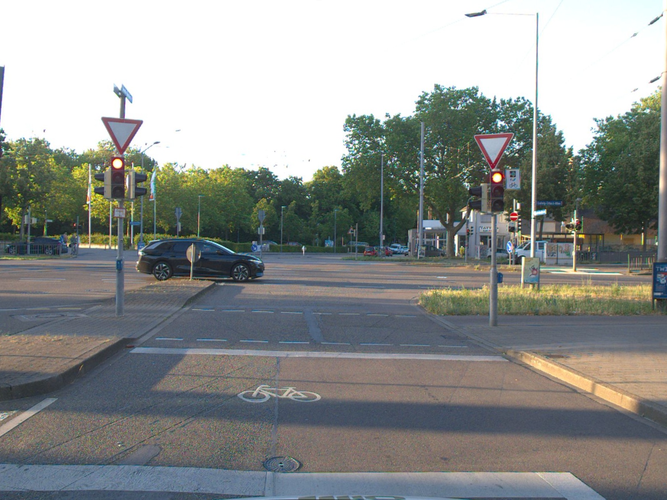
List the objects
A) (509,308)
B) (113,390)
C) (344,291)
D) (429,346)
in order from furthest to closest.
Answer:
1. (344,291)
2. (509,308)
3. (429,346)
4. (113,390)

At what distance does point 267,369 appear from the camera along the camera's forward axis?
28.4 feet

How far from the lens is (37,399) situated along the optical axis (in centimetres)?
663

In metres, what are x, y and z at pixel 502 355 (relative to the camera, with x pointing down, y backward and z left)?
(1.54, -10.40, -2.59)

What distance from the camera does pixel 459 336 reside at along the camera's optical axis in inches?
512

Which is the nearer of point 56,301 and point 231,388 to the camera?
point 231,388

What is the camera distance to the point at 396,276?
102 feet

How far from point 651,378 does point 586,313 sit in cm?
915

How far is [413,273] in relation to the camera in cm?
3263

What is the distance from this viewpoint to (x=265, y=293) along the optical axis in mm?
20817

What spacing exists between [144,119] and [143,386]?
7.81 meters

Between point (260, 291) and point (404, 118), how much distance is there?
2303 inches

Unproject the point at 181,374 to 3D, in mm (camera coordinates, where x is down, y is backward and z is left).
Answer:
(1434, -8070, 1828)

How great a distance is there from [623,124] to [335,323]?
217ft

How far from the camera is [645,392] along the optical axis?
23.6 ft

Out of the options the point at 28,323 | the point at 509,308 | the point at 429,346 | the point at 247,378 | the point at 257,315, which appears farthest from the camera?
the point at 509,308

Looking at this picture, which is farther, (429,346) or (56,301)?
(56,301)

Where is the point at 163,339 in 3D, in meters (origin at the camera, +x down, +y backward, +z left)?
(1.41, -11.07, 2.82)

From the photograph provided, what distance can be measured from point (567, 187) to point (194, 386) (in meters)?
56.2

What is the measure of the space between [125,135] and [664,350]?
1055 cm

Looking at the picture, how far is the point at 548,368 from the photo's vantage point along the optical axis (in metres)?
9.23

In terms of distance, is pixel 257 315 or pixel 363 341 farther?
pixel 257 315

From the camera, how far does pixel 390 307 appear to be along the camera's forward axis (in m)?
18.0
